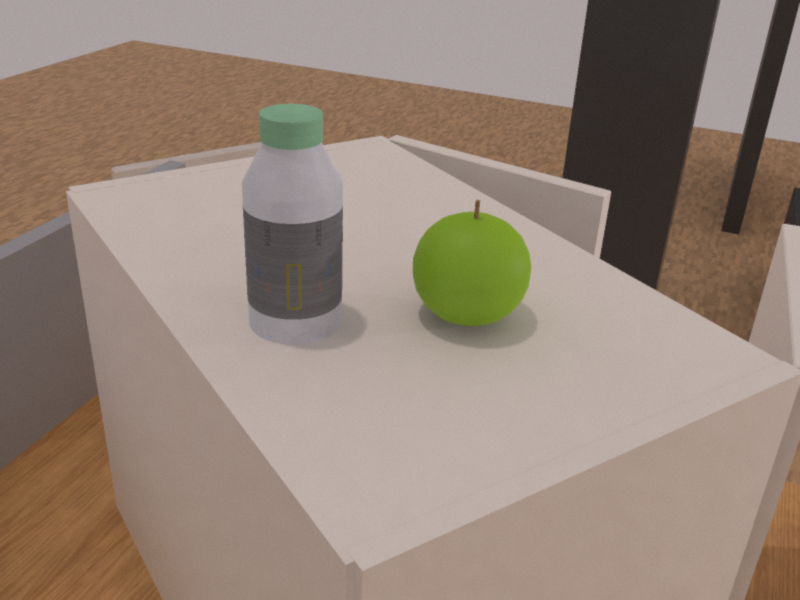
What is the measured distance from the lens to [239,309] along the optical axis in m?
0.47

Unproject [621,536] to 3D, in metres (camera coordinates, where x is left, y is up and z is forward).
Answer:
(-0.105, -0.113, 0.405)

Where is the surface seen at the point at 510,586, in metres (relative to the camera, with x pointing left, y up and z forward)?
(-0.048, -0.124, 0.369)

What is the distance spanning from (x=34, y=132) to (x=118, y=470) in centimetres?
407.4

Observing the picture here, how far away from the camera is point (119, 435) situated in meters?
0.65

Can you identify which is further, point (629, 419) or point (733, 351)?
point (733, 351)

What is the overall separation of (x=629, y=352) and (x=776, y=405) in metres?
0.08

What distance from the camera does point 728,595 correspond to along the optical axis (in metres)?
0.51

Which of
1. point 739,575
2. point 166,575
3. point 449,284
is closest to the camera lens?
point 449,284

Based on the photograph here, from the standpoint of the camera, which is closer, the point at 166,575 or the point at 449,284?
the point at 449,284

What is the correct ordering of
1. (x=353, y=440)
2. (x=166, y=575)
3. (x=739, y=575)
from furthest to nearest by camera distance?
(x=166, y=575) > (x=739, y=575) > (x=353, y=440)

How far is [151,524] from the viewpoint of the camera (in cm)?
62.2

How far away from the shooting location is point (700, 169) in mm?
4238

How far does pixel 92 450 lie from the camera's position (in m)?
0.81

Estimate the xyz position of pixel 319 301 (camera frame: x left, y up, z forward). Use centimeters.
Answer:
(4.1, -0.1, 43.1)

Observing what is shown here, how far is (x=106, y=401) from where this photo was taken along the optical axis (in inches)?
26.04

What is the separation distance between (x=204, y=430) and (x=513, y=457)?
0.16m

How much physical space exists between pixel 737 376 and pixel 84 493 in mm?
572

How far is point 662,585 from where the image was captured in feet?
1.49

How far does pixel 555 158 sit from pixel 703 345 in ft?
12.97

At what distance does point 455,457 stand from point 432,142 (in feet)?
13.64

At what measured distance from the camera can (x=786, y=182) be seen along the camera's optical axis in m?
4.13
